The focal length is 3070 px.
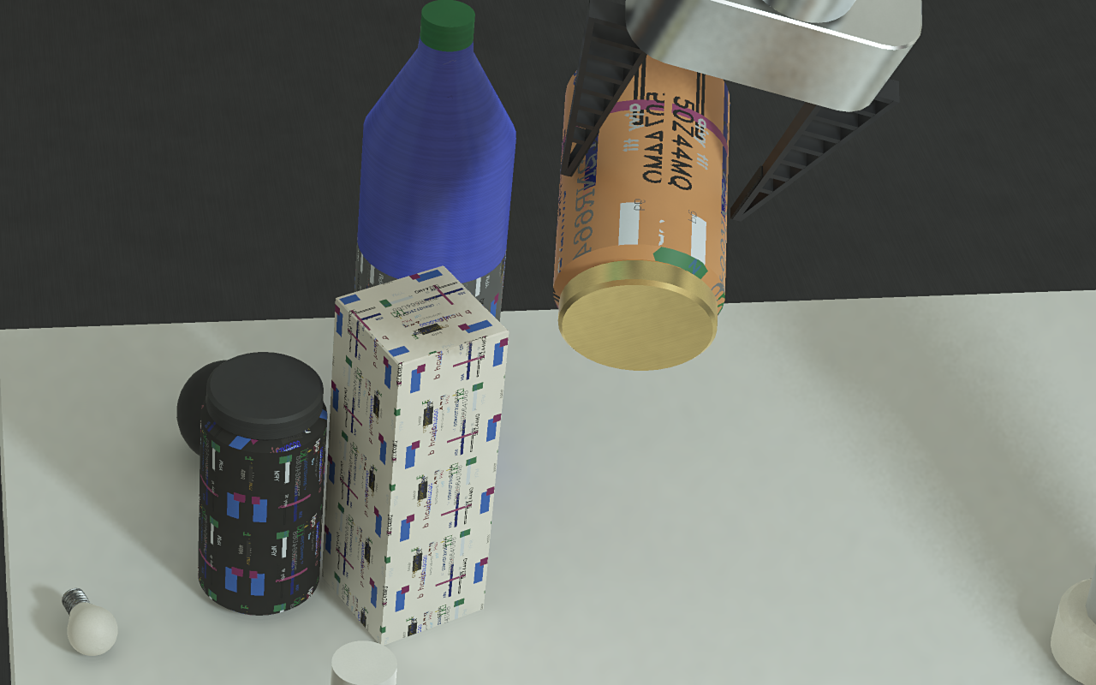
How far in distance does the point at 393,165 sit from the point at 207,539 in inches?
9.31

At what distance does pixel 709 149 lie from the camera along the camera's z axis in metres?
1.512

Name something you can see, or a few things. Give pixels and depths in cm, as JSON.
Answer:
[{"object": "jar", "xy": [646, 223], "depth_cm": 146.8}, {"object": "bulb", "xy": [88, 624], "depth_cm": 171.0}]

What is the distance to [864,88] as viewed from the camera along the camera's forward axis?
1.399 metres

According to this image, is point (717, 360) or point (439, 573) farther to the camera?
point (717, 360)

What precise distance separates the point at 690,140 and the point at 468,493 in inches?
12.04

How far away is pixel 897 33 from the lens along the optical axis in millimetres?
1380

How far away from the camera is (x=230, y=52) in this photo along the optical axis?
11.983 feet

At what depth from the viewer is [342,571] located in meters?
1.770

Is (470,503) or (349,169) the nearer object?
(470,503)

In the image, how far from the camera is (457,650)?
69.12 inches

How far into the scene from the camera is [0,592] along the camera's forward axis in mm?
2859

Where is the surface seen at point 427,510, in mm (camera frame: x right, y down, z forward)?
(-67, 94, 1709)

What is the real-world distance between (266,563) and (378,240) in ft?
0.647

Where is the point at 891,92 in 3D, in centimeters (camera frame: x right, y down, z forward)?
(16.1, -11.7, 144.0)

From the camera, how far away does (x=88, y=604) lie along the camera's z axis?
172.5cm

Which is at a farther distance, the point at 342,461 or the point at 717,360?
the point at 717,360

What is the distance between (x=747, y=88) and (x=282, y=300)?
71.8 cm
